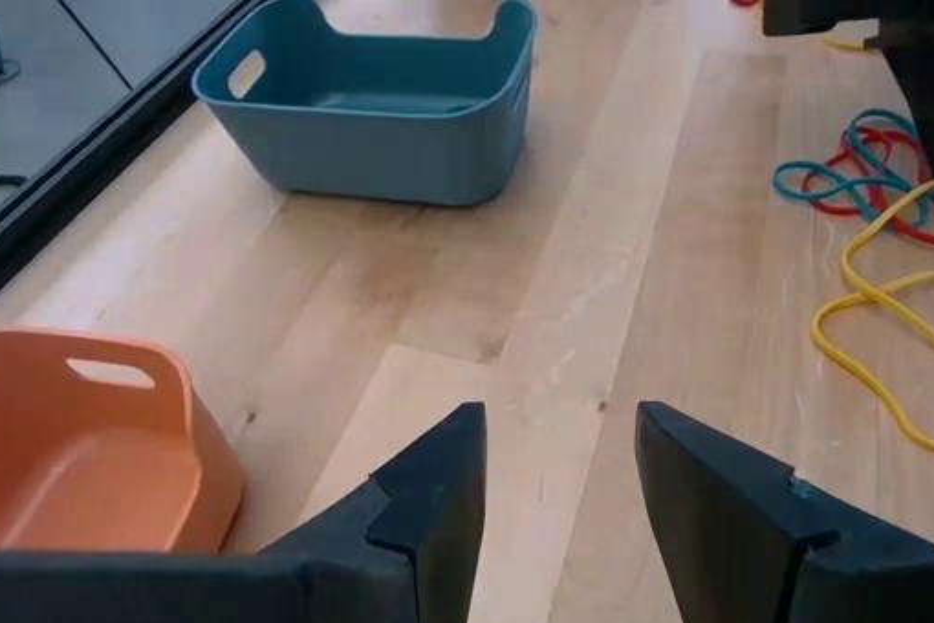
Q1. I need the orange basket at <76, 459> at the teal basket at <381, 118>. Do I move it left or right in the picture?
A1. Right.

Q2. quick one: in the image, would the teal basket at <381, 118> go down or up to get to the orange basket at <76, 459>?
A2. Down.

